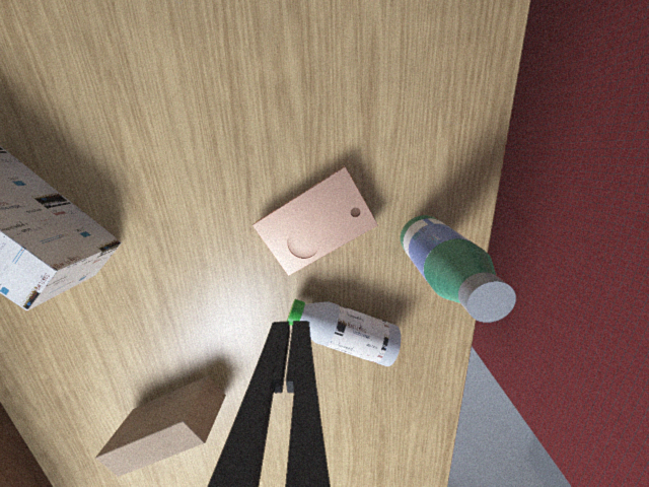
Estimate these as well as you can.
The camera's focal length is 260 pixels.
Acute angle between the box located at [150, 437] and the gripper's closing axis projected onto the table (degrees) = 28
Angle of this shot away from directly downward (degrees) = 20
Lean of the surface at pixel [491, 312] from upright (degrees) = 90
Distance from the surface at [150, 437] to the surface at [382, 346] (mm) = 308
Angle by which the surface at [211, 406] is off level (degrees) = 90
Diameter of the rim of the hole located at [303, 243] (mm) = 35
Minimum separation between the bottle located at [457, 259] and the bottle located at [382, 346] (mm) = 84
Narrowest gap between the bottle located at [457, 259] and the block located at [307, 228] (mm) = 32
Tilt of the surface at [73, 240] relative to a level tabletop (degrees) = 90
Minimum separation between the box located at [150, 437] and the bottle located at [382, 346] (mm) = 166
